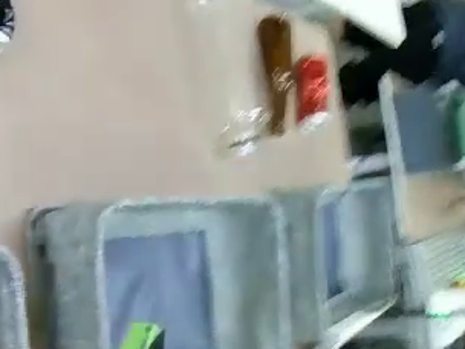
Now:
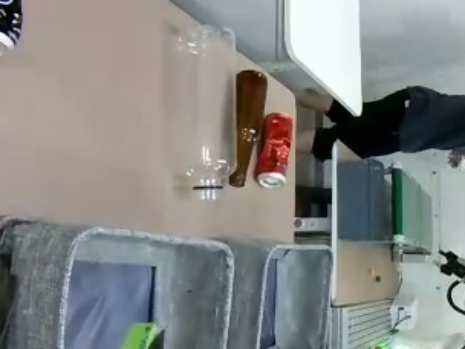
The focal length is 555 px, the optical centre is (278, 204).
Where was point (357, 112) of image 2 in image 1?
[394, 45]
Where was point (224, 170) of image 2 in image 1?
[259, 122]
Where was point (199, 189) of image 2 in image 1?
[237, 145]
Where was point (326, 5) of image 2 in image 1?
out of view
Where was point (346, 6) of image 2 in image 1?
out of view
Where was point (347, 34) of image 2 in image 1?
out of view
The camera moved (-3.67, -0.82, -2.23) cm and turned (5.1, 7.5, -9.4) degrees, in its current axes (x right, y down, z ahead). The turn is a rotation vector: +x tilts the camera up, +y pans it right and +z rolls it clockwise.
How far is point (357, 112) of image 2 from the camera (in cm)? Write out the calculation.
Match in image 1: (394, 45)
Lens distortion: too large to triangulate
Depth by eye ≈ 156.9 cm
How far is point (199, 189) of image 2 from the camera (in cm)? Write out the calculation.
Match in image 1: (237, 145)
Lens distortion: small
Without the rotation = (237, 145) rotated by (-5.1, -7.5, 9.4) degrees = (170, 182)
Parallax in x = 170 − 199 = -29 px
Pixels from centre = 170 − 278 = -108 px
Depth = (focal length × move right − pixels from centre × move ahead) / parallax = (555 × (-3.67) − (-108) × (-2.23)) / (-29) = (-2036.85 − 240.84) / (-29) = -2277.69 / (-29) = 78.5 cm
